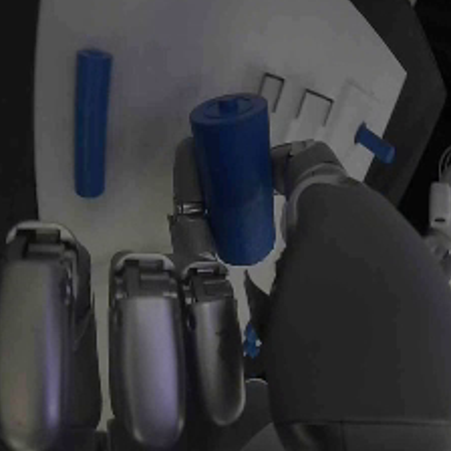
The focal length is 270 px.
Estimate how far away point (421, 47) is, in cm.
32.0
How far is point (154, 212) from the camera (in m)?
0.17
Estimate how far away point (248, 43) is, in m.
0.15
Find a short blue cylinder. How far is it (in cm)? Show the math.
Location: (91, 95)
Edge pixels: (87, 196), (95, 51)
Size in pixels = √((95 - 87)² + (196 - 51)²) = 145 px
Physical size ≈ 5.2 cm
Distance from the camera = focal length × physical size / size in pixels = 270 × 5.2 / 145 = 9.7 cm
